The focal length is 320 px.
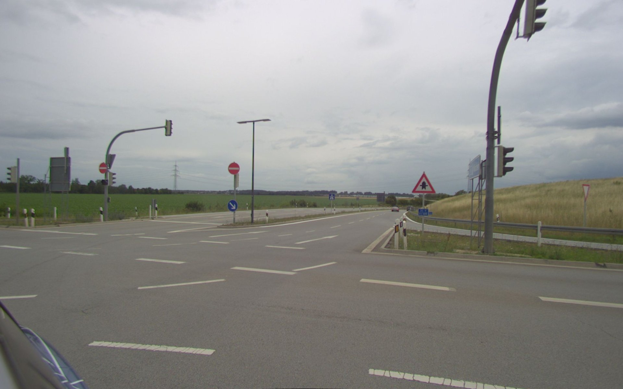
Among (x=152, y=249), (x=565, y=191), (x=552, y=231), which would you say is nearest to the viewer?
(x=152, y=249)

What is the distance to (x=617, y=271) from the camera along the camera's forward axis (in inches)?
304

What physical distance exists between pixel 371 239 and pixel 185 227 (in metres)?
11.7

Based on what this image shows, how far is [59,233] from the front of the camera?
1519cm

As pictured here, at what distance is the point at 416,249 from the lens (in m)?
11.1

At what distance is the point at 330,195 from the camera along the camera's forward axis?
45.4m

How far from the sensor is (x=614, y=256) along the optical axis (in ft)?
32.4

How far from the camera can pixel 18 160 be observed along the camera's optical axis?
62.7 feet

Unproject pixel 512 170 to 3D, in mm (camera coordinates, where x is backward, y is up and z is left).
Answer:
(-9893, 697, -6299)

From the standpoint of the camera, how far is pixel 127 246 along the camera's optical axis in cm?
1072

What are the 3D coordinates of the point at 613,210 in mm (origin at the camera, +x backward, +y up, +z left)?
(-22207, -1133, -21022)

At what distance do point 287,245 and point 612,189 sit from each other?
43.1m

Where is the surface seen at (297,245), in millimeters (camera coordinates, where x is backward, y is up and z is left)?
(-12074, -1881, 363)

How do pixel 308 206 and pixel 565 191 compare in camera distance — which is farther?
pixel 308 206

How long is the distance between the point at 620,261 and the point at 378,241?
7.70 metres

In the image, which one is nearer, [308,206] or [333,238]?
[333,238]

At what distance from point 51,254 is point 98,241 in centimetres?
357

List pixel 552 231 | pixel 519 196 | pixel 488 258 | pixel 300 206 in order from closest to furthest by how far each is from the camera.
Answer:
pixel 488 258, pixel 552 231, pixel 519 196, pixel 300 206

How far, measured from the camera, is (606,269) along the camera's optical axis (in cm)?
799

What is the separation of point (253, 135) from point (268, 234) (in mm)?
8465

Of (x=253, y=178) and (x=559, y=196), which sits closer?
(x=253, y=178)

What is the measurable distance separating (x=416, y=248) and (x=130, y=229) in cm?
1540

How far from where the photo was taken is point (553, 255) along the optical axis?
8984mm
